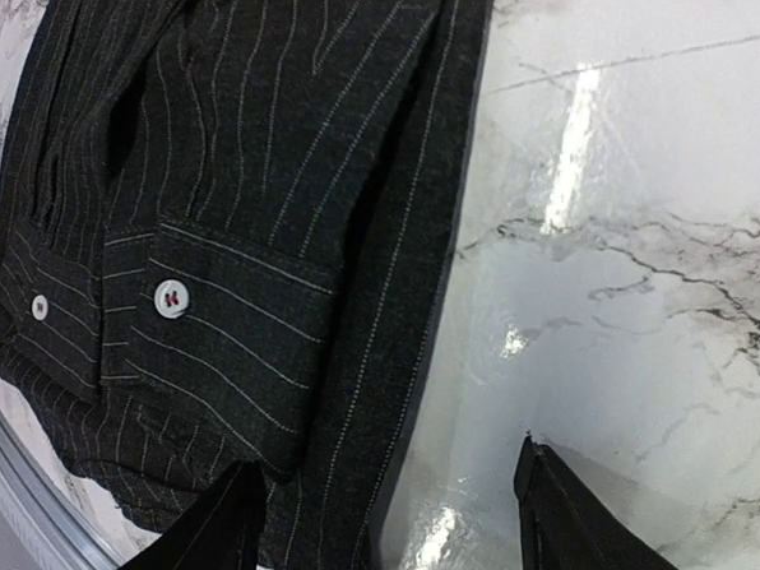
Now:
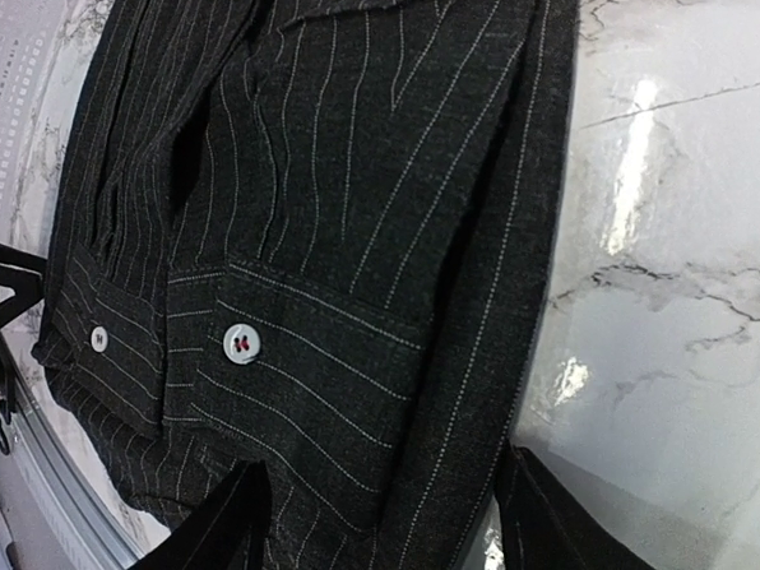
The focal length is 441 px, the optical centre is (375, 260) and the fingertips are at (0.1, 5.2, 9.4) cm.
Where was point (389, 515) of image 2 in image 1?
[311, 458]
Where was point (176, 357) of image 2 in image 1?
[112, 317]
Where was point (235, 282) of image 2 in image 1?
[165, 240]
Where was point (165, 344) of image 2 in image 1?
[101, 306]
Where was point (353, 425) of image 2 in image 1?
[273, 369]
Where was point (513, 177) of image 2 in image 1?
[421, 136]
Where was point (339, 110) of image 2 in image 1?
[265, 77]
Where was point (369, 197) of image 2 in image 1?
[288, 156]
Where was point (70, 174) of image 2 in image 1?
[12, 147]
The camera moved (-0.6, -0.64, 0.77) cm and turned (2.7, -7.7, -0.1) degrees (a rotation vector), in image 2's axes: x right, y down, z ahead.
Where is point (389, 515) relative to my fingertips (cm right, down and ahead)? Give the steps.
Same point in image 1: (311, 458)
Lens distortion: too large to triangulate
Depth: about 9.2 cm
Right of the camera: about 0.3 cm
Down from the camera: about 6.0 cm
Offset = (right, down, depth) - fingertips = (0.3, 6.0, 9.2) - (0.1, 5.2, 9.4) = (0.2, 0.8, -0.2) cm
Between the fingers? yes
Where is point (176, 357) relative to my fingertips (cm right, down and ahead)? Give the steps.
Same point in image 1: (112, 317)
Lens distortion: too large to triangulate
Depth: about 13.0 cm
Right of the camera: about -6.4 cm
Down from the camera: about 3.1 cm
Offset = (right, down, depth) - fingertips = (-6.4, 3.1, 13.0) - (0.1, 5.2, 9.4) = (-6.5, -2.1, 3.6) cm
Between the fingers? no
